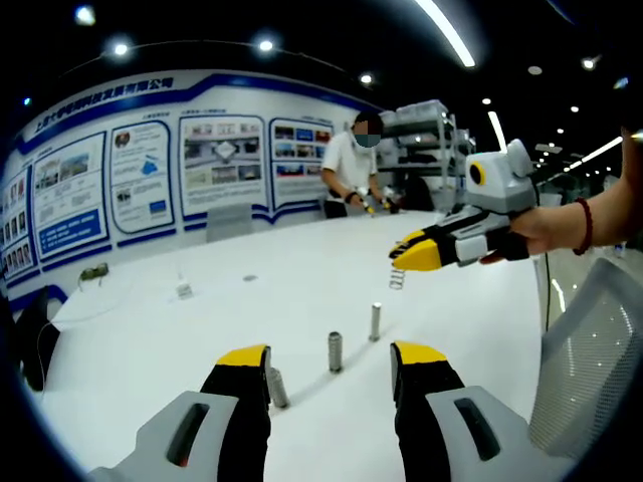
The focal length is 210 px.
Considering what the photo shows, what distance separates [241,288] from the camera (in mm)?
454

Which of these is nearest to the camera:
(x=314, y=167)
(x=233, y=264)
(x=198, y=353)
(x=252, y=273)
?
(x=198, y=353)

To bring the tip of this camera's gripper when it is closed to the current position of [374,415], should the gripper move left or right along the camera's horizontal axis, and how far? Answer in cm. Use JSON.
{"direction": "right", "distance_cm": 4.3}

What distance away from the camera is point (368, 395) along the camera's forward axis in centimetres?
18.3

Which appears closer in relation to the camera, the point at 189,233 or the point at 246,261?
the point at 246,261

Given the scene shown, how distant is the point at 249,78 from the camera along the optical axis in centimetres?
176.7

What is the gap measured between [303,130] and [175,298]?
2.54 meters

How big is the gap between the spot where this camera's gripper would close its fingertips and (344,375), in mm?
137

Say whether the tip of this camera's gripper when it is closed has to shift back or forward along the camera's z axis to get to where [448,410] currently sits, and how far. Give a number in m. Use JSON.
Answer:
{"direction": "back", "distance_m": 0.068}

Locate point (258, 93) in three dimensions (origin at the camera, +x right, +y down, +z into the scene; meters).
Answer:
(-0.779, -1.746, 1.896)

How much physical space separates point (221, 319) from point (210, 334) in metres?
0.05

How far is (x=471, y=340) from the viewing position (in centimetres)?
23.2

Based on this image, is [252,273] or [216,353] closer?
[216,353]

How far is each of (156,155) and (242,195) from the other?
1.06 m

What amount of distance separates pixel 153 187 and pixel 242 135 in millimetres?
1078

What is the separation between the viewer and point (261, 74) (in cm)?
183.7

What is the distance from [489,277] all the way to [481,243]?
1.208ft

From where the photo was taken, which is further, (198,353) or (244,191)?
(244,191)

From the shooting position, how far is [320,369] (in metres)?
0.23

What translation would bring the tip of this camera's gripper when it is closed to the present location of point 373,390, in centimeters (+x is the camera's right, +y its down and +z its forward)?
(4.7, 9.8, 7.4)

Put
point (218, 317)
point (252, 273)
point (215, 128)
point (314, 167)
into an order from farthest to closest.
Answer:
1. point (314, 167)
2. point (215, 128)
3. point (252, 273)
4. point (218, 317)

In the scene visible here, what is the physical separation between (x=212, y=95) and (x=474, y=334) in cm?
259.3

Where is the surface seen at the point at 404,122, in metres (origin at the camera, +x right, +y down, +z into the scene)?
(0.943, -1.504, 2.144)

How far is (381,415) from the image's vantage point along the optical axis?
0.15 metres

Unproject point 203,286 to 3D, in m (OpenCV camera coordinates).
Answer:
(-0.307, 0.102, 0.462)

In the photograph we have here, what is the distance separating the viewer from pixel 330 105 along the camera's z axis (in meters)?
2.55

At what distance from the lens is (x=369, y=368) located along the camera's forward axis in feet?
0.73
